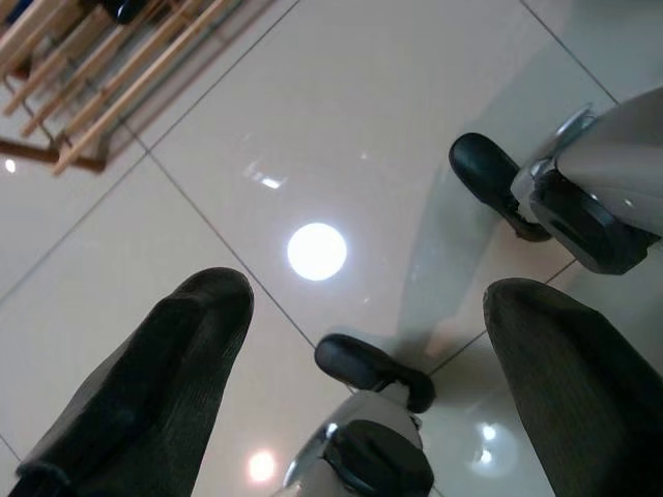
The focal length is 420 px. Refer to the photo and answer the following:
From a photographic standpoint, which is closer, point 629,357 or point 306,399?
point 629,357

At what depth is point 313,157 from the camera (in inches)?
25.82

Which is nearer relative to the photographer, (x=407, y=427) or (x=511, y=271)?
(x=407, y=427)

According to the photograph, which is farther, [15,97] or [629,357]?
[15,97]

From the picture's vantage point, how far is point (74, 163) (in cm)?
66.8

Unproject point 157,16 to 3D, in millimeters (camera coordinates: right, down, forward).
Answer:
(-273, -360, 646)

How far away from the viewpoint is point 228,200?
68.2cm

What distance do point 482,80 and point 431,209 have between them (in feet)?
0.675

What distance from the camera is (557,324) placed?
73mm

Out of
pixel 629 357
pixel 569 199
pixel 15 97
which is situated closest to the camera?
pixel 629 357

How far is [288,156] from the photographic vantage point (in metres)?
0.661

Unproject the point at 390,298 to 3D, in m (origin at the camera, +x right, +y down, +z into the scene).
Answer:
(0.086, 0.078, 0.652)

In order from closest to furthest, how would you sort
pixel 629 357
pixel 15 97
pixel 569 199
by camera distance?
1. pixel 629 357
2. pixel 569 199
3. pixel 15 97

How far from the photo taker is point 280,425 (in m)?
0.687

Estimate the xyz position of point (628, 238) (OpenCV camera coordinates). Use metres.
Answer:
(0.203, -0.007, 0.287)

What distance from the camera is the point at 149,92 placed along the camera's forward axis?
67.2 cm

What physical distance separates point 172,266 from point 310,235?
0.803 ft

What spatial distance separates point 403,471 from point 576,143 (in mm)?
260

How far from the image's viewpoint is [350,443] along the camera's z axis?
299 mm

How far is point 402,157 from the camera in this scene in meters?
0.642

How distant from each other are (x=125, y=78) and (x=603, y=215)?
652 millimetres

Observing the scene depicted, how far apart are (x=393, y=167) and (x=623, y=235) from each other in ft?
1.281

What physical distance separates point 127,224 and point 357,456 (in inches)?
23.07
